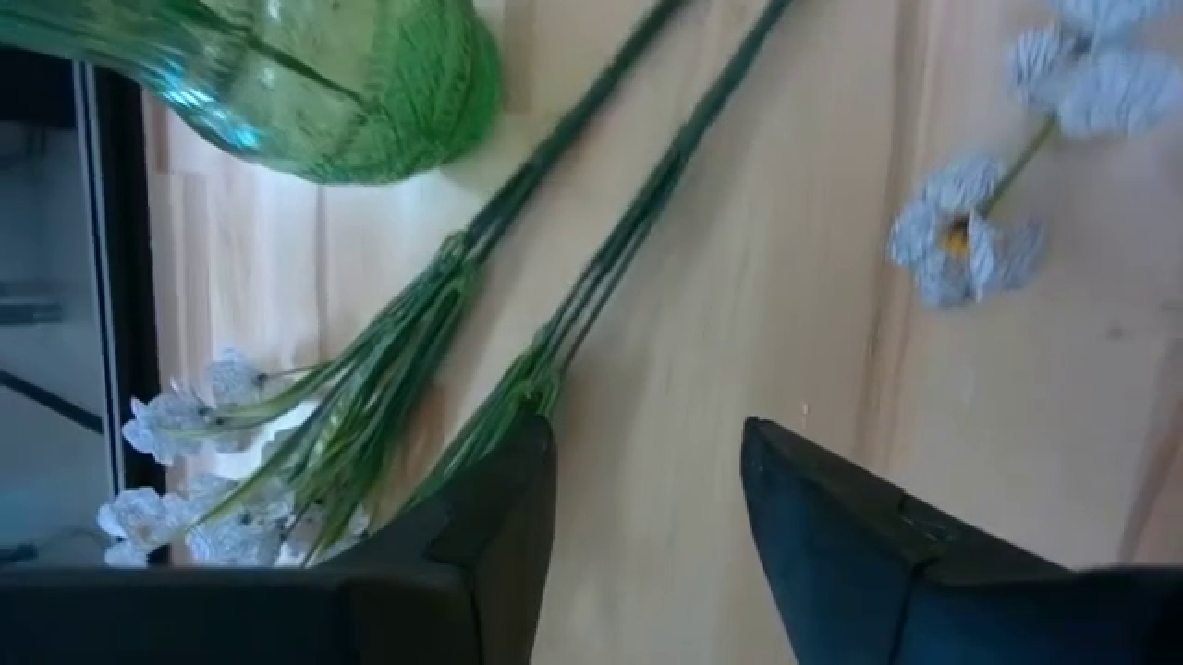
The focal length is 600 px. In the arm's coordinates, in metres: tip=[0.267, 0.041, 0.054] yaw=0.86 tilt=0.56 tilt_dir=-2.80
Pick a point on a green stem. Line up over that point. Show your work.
Green stem: pixel (1048, 126)
Spot straight below the gripper: (748, 388)
Gap right in the picture ≈ 0.065 m
Gap up in the picture ≈ 0.063 m
Picture right, in the arm's axes = (cos(yaw), sin(yaw)) = (cos(0.86), sin(0.86)) = (0.652, 0.758)
Picture up, in the arm's axes = (-sin(yaw), cos(yaw)) = (-0.758, 0.652)
Move = gap right · picture right + gap up · picture up = 0.065 · (0.652, 0.758) + 0.063 · (-0.758, 0.652) = (-0.005, 0.090) m
New position = tip + move = (0.267, 0.041) + (-0.005, 0.090) = (0.262, 0.131) m
Length of the move = √((-0.005)² + 0.090²) = 0.090 m
Already lined up (within 0.02 m)? 0.090 ≥ 0.02, so no
